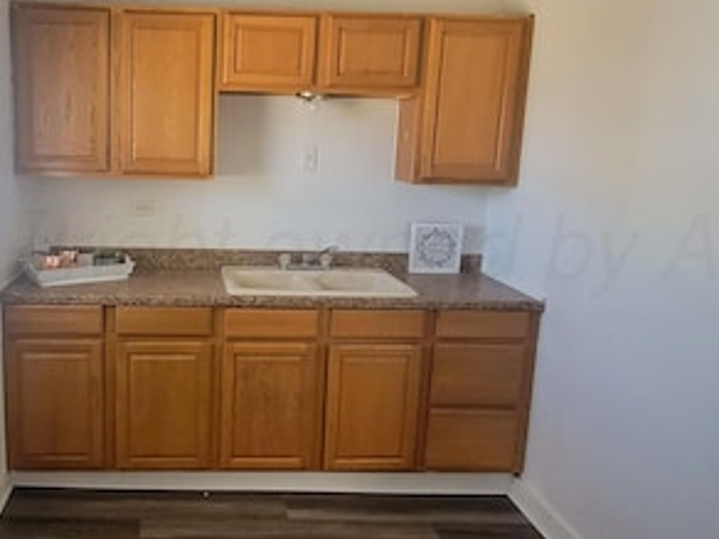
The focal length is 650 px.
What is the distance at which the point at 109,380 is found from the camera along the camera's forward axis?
268 centimetres

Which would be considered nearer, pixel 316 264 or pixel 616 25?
pixel 616 25

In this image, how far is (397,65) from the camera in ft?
9.94

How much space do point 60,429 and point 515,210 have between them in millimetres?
2330

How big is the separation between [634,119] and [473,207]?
3.92ft

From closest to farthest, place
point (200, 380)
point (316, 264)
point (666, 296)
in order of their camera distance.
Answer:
1. point (666, 296)
2. point (200, 380)
3. point (316, 264)

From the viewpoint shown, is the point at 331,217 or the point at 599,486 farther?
the point at 331,217

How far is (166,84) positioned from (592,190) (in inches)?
70.0

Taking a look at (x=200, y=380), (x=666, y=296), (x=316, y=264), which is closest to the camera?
(x=666, y=296)

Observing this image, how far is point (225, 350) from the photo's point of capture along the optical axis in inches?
110

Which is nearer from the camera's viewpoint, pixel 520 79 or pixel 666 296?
pixel 666 296

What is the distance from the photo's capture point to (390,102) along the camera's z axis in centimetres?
340

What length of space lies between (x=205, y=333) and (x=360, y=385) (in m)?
0.73

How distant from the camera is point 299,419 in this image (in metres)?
2.93

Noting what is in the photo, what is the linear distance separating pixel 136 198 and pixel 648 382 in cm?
227

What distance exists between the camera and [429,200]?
3.54 m

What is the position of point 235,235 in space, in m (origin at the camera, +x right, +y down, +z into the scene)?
(-0.66, -0.18, 3.31)

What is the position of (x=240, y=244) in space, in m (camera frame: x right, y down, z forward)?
(-0.63, -0.13, 3.32)

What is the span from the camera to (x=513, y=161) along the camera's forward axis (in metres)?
3.24

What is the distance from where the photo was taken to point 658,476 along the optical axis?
2359 millimetres

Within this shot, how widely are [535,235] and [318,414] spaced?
125cm

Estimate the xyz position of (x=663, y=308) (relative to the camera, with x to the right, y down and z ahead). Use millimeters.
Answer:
(926, 122, 2350)

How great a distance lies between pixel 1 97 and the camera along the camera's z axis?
2452 millimetres
